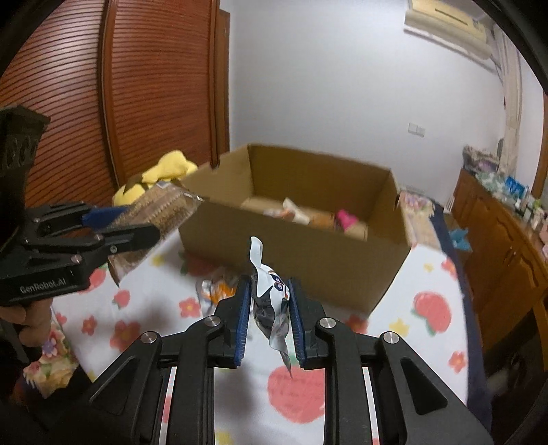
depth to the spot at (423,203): 43.3 inches
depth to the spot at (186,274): 12.0 inches
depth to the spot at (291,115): 75.0 inches
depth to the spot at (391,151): 65.7 inches
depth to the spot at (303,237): 8.4 inches
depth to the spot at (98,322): 8.4 inches
